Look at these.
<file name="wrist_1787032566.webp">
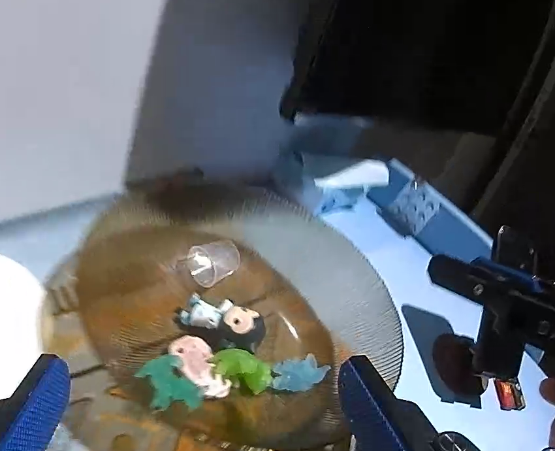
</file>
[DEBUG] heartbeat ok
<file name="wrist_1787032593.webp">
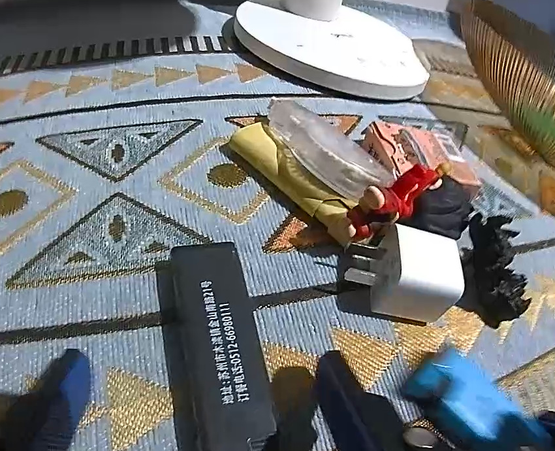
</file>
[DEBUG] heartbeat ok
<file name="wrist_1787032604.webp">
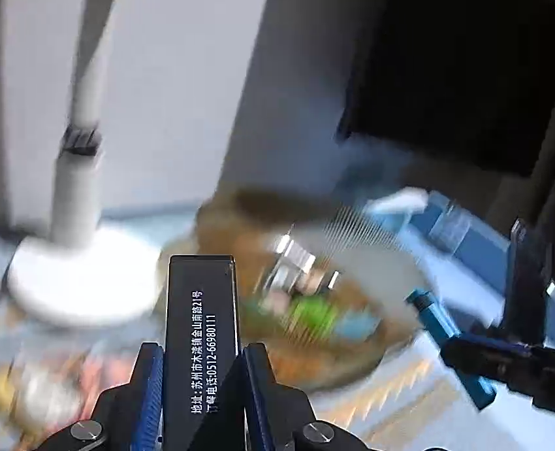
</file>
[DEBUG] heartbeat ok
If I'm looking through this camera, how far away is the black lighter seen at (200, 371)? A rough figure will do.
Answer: 111 mm
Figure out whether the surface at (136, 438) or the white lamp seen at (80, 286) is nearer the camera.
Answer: the surface at (136, 438)
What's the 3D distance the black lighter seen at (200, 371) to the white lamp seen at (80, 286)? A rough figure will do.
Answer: 266 mm
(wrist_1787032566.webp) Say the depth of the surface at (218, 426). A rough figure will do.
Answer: 253 mm
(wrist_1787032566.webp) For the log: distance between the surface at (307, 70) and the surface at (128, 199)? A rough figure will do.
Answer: 190 mm
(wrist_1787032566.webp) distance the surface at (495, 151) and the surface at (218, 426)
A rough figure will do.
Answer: 1828 mm
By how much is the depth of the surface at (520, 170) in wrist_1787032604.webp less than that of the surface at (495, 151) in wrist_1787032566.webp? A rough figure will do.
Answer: 669 mm
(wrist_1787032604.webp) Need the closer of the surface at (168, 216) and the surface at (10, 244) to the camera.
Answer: the surface at (10, 244)
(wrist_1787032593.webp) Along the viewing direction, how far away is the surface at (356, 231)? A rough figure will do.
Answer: 149 mm
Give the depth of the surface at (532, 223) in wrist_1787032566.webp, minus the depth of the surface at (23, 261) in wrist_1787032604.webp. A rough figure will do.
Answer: 1343 mm
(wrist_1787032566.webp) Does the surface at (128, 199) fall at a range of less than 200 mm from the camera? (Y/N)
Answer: N
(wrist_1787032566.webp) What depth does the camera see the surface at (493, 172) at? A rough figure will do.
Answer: 1686 mm
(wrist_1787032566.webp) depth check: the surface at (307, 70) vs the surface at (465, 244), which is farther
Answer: the surface at (465, 244)
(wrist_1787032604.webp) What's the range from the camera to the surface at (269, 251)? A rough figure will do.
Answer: 457 mm
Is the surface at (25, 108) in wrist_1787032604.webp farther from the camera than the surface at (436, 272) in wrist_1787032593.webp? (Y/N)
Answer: Y
